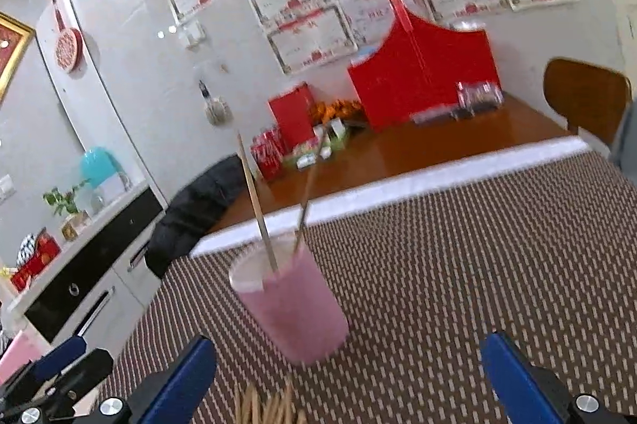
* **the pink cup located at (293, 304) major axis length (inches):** 5.3
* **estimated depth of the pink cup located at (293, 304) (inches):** 11.3
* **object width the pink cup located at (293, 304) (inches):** 3.0
